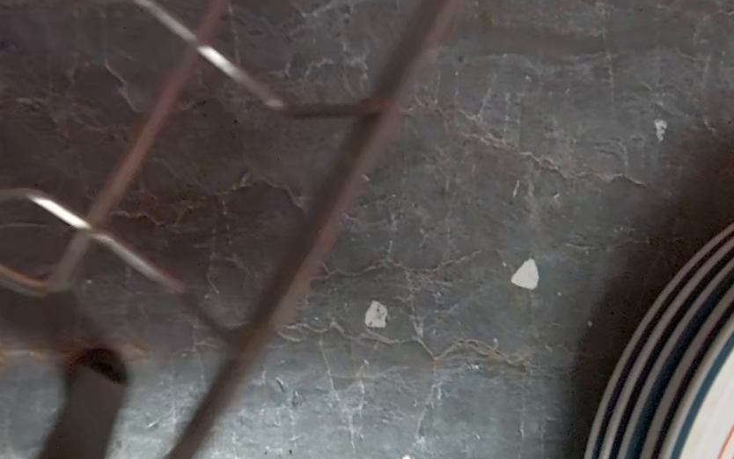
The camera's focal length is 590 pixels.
### Give me the direct distance from the surface at (x=13, y=273) to the surface at (x=480, y=432). (Unit: inches)
About 5.4 inches, straight-line.

### Checking: how far is the surface at (x=559, y=34) from my camera right now? (Unit: inches)
Around 7.2 inches.

### camera distance: the surface at (x=605, y=235) less than the surface at (x=13, y=273)?
no

### What's nearer the camera in this picture, the surface at (x=135, y=228) or the surface at (x=533, y=129)?
The surface at (x=135, y=228) is closer to the camera.

